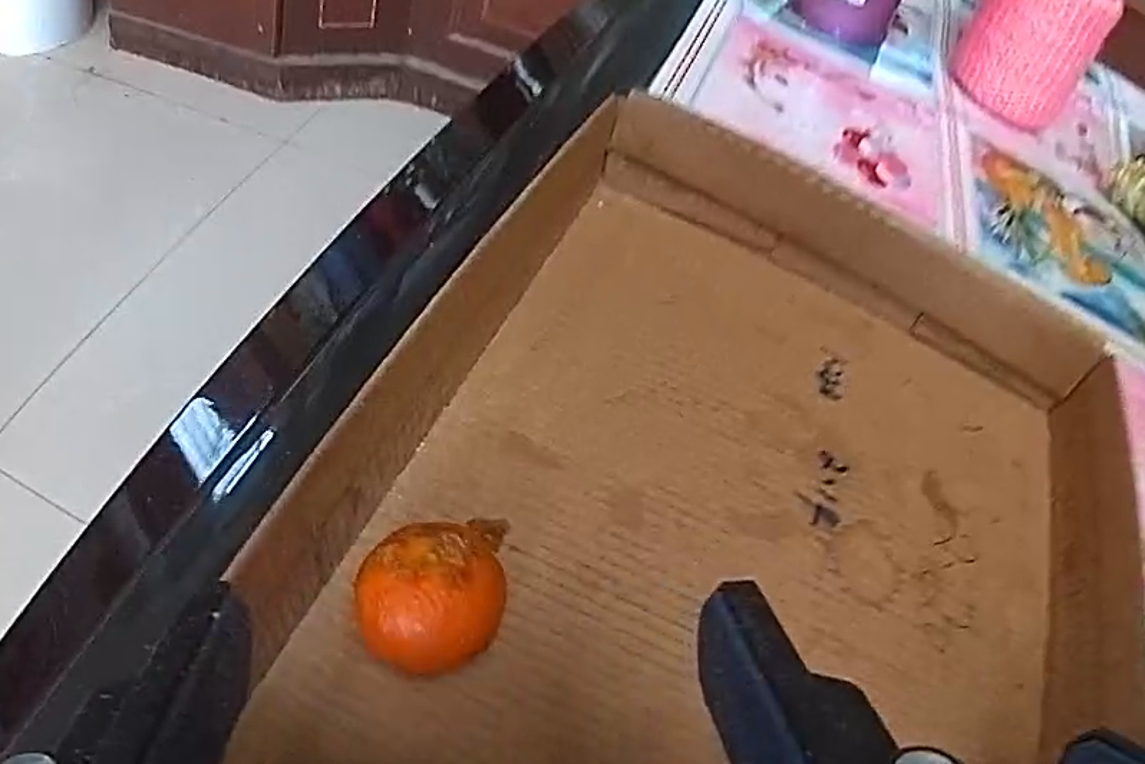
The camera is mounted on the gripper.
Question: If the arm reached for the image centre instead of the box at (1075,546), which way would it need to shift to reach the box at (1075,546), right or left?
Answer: right

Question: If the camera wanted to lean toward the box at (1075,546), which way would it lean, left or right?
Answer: right

